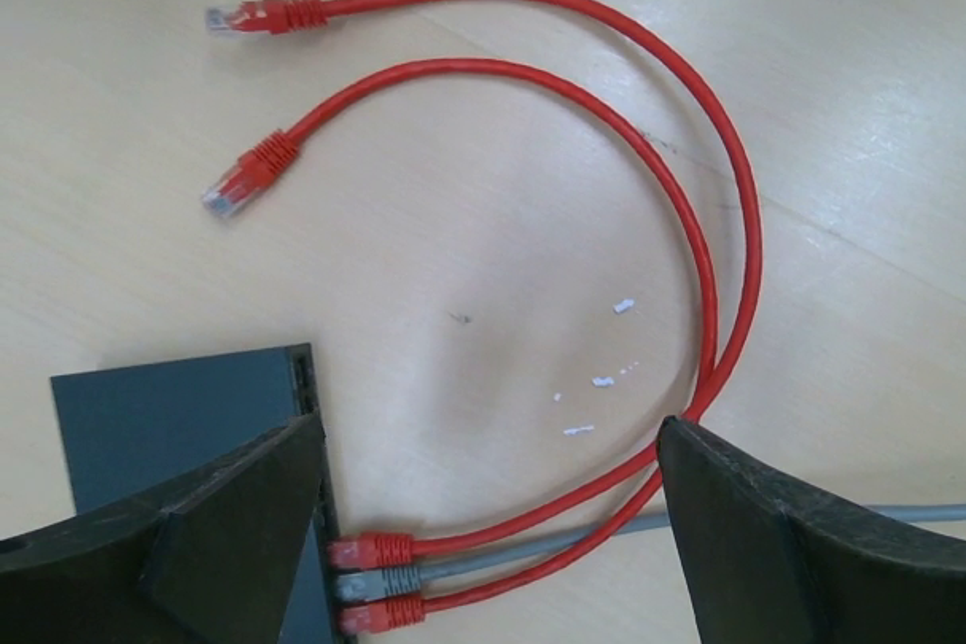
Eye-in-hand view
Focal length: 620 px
Which way is the red plug at pixel (376, 617) from the fingertips, left or right, and how far, in mm?
left 51 mm
